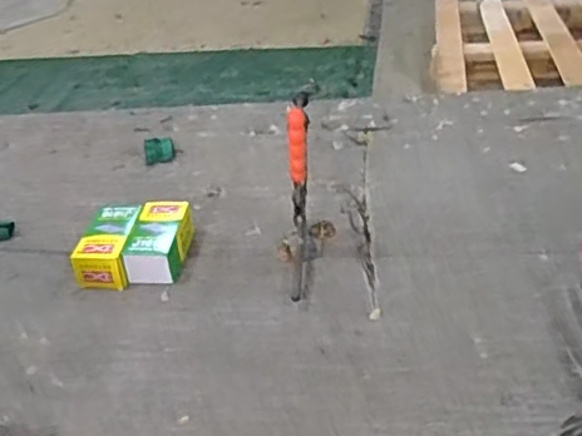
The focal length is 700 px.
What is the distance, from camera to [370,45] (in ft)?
9.471

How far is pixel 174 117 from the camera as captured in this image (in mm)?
1301

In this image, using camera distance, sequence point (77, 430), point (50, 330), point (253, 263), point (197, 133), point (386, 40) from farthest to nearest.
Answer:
1. point (386, 40)
2. point (197, 133)
3. point (253, 263)
4. point (50, 330)
5. point (77, 430)

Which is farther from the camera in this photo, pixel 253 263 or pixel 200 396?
pixel 253 263

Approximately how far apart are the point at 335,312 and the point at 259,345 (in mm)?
100

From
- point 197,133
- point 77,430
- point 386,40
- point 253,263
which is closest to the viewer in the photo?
point 77,430

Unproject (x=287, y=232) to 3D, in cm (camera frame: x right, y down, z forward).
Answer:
(-0.4, 2.0, 96.1)

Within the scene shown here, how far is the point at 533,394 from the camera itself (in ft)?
2.313

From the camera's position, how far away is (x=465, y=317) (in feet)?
2.624

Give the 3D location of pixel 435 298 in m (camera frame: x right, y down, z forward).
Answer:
(0.171, 0.095, 0.828)

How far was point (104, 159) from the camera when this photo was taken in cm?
118.0

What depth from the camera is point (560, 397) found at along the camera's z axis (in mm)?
699

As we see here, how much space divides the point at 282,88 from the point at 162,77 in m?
0.535

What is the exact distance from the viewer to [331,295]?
2.789 feet

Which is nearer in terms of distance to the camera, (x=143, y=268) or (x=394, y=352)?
(x=394, y=352)

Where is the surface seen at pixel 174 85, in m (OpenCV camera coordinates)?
(-0.454, -0.517, 2.706)

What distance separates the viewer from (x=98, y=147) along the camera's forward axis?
47.74 inches

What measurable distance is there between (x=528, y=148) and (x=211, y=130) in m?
0.536

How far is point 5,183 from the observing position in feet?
3.690

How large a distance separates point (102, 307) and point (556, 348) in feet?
1.732

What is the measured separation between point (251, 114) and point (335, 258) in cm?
47.1

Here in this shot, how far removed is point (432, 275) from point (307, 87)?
181.3cm
